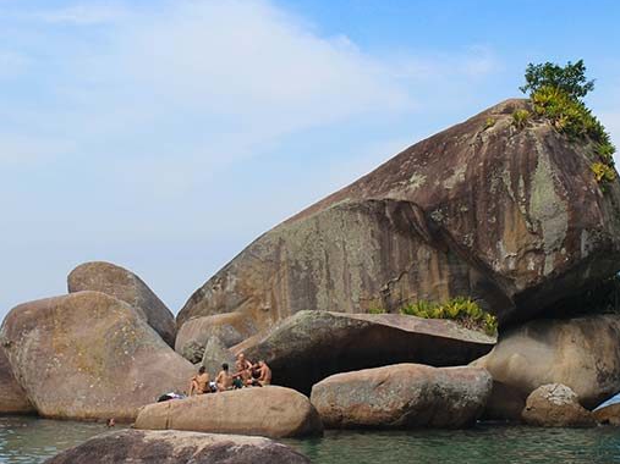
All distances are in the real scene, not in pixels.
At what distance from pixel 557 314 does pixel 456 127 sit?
20.6 feet

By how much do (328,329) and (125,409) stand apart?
5.49 metres

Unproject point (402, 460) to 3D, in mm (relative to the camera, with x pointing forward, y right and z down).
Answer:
(19141, 1709, 4222)

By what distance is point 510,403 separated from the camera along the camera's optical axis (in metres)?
28.3

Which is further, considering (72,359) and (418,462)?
(72,359)

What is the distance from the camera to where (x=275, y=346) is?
26712 mm

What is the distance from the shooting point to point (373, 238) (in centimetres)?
3131

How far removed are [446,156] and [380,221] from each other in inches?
109

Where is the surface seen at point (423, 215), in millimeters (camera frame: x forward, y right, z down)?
(30099, 3298, -480)

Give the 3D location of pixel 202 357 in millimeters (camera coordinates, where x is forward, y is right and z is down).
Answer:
(29957, -3127, 3643)

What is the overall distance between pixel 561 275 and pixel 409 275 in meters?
4.67

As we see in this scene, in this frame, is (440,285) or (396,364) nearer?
(396,364)

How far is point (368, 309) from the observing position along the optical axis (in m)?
31.1

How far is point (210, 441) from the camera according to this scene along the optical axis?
10.3m

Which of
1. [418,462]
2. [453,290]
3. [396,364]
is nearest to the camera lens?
[418,462]

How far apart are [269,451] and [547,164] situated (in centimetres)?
2012

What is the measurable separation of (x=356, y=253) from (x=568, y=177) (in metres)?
6.76

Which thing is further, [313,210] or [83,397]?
[313,210]

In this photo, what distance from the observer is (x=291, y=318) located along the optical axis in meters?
26.8

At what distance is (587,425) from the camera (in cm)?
2637

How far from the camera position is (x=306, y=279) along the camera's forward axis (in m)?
32.3

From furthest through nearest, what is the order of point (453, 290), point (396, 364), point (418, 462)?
point (453, 290), point (396, 364), point (418, 462)

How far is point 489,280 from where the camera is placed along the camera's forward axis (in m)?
30.0
